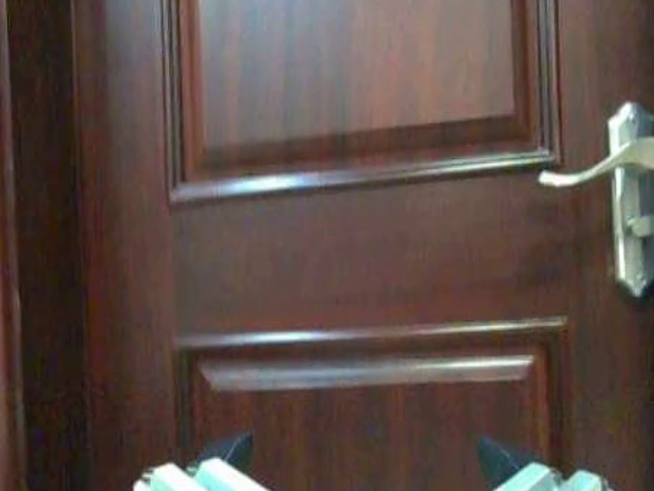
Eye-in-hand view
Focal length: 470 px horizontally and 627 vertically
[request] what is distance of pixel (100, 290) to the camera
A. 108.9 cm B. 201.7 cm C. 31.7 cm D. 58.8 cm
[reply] D
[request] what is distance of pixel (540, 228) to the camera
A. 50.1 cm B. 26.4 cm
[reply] A
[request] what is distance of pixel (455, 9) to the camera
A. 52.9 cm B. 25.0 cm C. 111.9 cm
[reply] A
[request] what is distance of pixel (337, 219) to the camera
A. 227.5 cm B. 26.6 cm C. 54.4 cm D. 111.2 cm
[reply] C
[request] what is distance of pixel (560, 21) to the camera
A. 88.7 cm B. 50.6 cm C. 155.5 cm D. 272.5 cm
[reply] B
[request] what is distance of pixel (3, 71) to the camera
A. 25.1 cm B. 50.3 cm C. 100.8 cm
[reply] B
